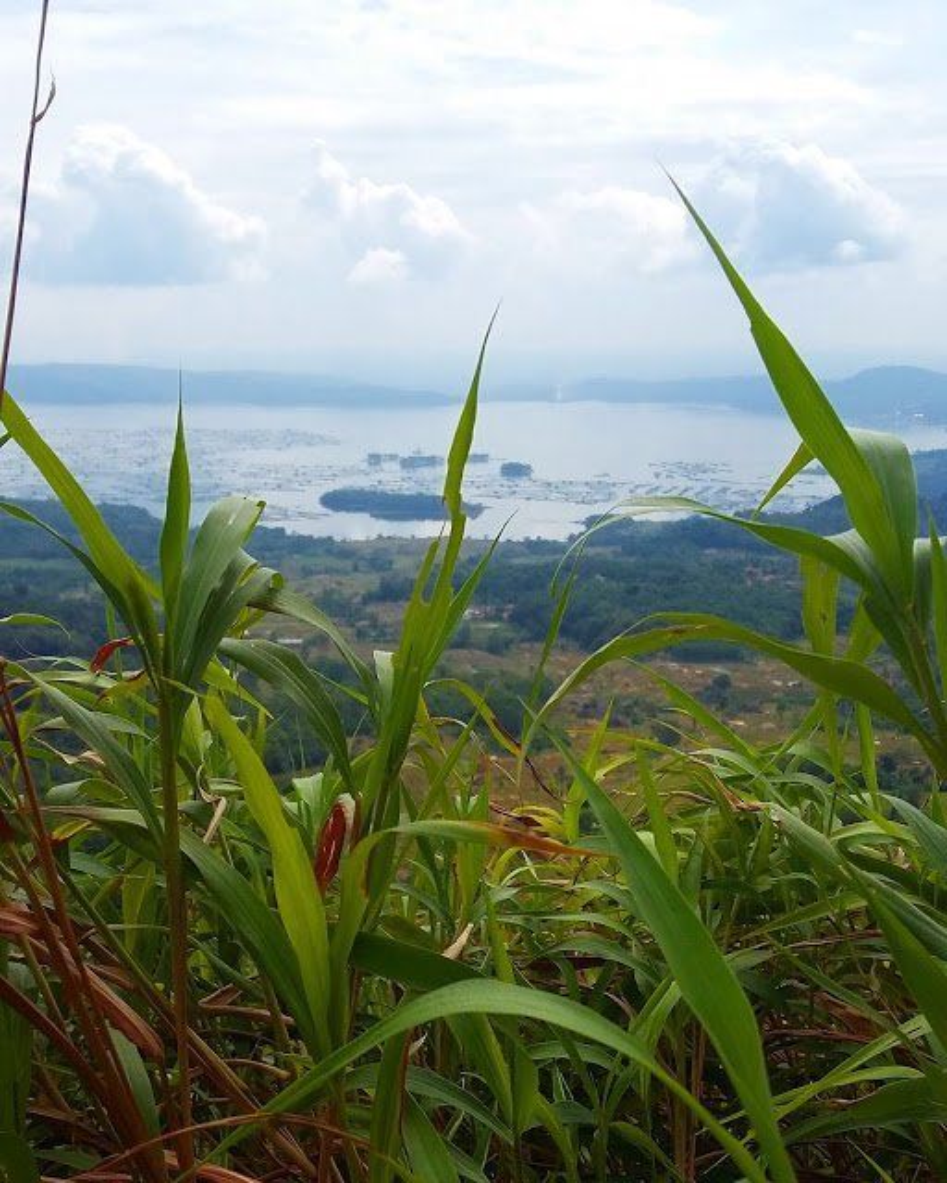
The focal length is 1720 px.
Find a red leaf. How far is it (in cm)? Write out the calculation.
Location: (333, 841)
Opposite edges: (320, 893), (346, 795)
Size in pixels = sqrt((346 - 320)^2 + (893 - 795)^2) = 101 px
Real size ≈ 9.2 cm
Distance from the camera = focal length * real size / size in pixels = 1720 * 9.2 / 101 = 156.7 cm
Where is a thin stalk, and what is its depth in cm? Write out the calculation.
Location: (176, 921)
Opposite edges: (161, 688), (187, 1172)
Size in pixels = sqrt((187 - 161)^2 + (1172 - 688)^2) = 485 px
Real size ≈ 41.0 cm
Distance from the camera = focal length * real size / size in pixels = 1720 * 41.0 / 485 = 145.4 cm
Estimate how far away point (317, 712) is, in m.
1.633
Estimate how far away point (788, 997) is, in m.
1.973
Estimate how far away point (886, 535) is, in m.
1.492
